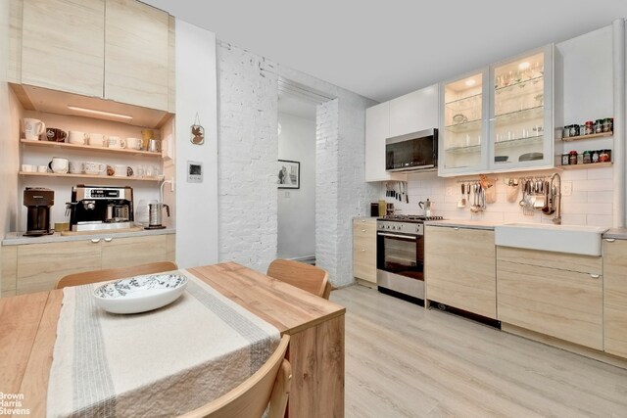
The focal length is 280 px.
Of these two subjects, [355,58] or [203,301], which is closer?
[203,301]

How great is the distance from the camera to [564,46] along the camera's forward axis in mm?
2473

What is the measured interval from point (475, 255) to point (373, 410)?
5.48 ft

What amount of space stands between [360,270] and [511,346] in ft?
5.89

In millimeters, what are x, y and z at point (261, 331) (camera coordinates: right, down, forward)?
(-145, 339, 776)

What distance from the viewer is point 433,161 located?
10.3ft

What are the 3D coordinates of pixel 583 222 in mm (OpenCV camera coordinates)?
(2308, 117, 2396)

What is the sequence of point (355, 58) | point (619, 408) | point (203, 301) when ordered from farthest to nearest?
point (355, 58) → point (619, 408) → point (203, 301)

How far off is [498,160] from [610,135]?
77 cm

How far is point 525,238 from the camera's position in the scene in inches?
87.5

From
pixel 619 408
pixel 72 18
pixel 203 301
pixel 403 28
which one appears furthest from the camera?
pixel 403 28

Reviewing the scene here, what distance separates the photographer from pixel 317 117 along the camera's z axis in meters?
3.90

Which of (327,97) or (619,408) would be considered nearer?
(619,408)

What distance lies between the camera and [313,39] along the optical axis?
2613mm

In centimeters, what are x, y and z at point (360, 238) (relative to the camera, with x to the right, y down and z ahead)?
(61, 39, 370)

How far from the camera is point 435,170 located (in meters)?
3.36

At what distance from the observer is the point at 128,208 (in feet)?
7.67

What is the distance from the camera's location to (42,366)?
617 millimetres

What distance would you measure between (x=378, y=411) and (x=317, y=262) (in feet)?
7.79

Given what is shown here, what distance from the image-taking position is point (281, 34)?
101 inches

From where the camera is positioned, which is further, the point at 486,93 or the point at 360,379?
the point at 486,93

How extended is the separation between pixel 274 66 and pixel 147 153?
62.1 inches

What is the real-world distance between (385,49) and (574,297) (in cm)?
259
